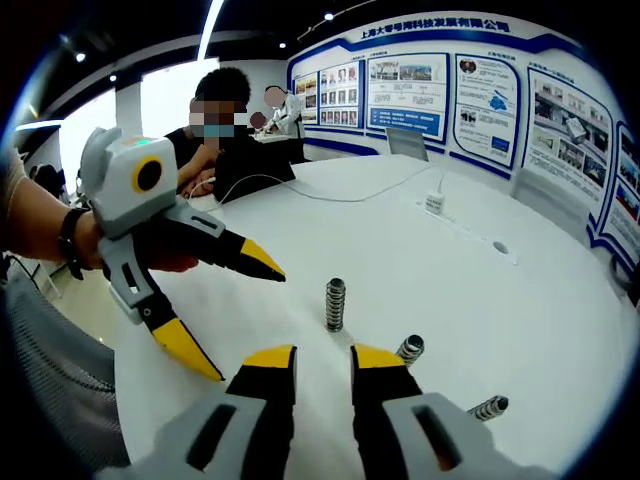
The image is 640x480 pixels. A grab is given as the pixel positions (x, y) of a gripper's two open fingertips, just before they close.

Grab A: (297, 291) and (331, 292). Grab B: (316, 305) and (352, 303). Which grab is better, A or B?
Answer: B

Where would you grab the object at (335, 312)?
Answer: [[303, 314], [364, 301]]

